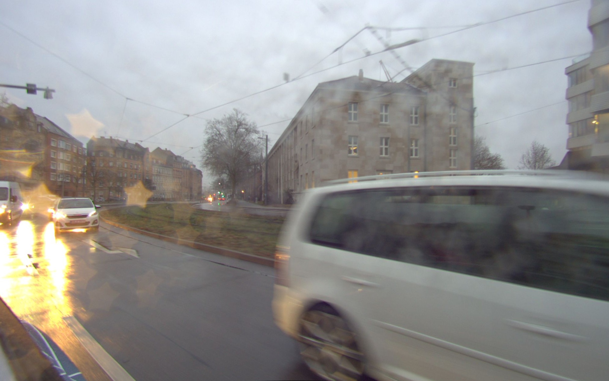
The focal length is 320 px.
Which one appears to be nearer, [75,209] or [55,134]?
[75,209]

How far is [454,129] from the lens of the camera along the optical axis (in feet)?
115

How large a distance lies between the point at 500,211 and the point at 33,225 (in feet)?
73.5

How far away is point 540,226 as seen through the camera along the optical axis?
5.52 feet

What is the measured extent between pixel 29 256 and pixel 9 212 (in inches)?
489

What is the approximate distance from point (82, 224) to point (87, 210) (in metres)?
0.73

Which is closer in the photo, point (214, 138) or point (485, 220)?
point (485, 220)

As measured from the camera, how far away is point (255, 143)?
198ft

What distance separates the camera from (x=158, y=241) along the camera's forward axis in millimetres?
10291

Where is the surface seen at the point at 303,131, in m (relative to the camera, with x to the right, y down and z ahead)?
(0.43, -7.24, 41.01)

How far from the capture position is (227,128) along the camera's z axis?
189 feet

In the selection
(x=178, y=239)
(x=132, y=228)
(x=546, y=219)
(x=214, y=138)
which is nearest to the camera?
(x=546, y=219)

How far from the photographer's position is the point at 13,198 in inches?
679

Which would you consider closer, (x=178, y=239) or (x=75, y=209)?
(x=178, y=239)

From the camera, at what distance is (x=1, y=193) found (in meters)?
17.5

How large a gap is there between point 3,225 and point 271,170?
6161 centimetres

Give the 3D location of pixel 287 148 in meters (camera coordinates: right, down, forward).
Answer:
(-2.08, -6.90, 54.36)

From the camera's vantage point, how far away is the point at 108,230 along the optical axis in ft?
47.0

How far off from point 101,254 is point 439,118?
33.8m

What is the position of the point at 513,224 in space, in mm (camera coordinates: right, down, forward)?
(1182, 189, 1749)

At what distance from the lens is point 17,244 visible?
10086 millimetres

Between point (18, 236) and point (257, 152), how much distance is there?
4819 centimetres

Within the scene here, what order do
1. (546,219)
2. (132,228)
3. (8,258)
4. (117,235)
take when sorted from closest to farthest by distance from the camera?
(546,219)
(8,258)
(117,235)
(132,228)
